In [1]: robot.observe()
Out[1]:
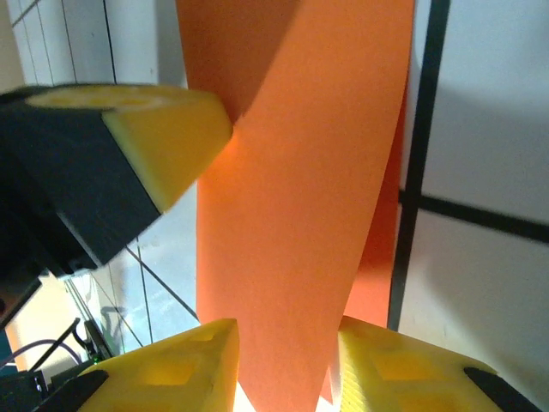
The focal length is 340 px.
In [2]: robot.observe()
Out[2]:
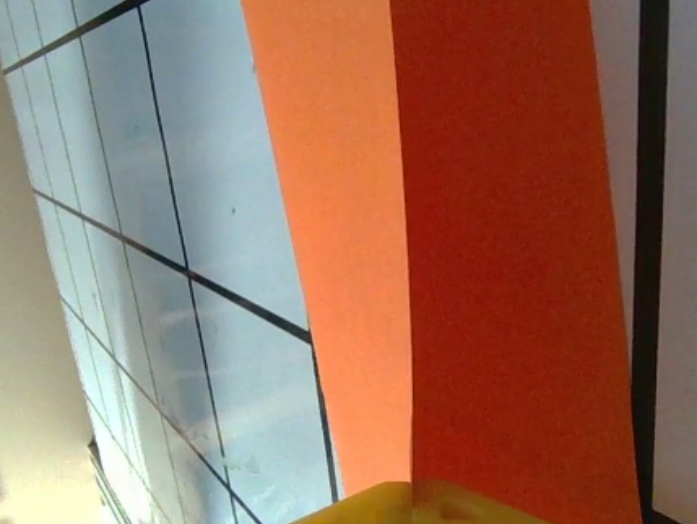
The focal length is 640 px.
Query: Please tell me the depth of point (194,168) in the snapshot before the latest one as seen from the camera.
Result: 0.113 m
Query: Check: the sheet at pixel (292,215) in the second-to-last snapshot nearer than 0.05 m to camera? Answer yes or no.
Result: no
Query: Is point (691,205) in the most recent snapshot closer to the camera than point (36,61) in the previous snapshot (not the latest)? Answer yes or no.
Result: yes
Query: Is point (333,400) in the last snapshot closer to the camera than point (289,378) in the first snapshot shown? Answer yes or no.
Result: no
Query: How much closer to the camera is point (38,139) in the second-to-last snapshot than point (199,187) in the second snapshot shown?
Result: 0.130 m
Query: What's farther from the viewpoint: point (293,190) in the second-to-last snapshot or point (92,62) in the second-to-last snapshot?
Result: point (92,62) in the second-to-last snapshot
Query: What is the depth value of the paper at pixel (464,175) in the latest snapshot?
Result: 0.088 m
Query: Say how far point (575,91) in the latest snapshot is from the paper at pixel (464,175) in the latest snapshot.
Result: 0.018 m
